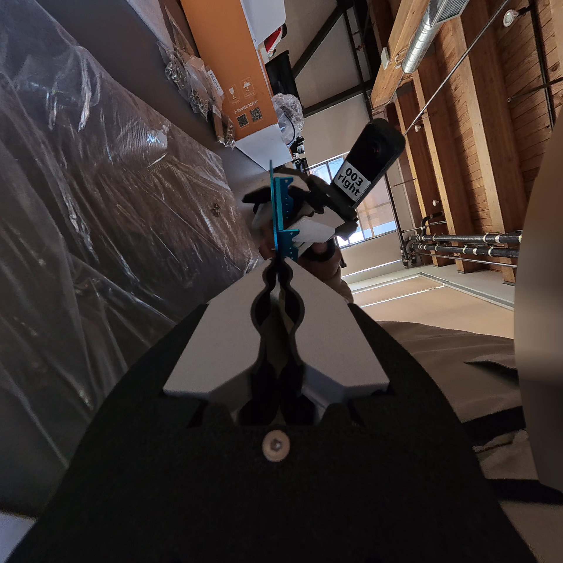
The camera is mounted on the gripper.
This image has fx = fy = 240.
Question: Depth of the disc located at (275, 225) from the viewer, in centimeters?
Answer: Approximately 12.8 cm.

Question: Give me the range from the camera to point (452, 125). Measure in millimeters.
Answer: Approximately 3993 mm.

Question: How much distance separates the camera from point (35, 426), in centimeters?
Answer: Approximately 7.6 cm.

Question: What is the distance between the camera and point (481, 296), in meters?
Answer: Approximately 3.358 m.

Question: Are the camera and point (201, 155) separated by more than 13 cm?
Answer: Yes.

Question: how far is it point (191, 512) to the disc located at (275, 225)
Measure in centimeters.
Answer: Approximately 11.2 cm.

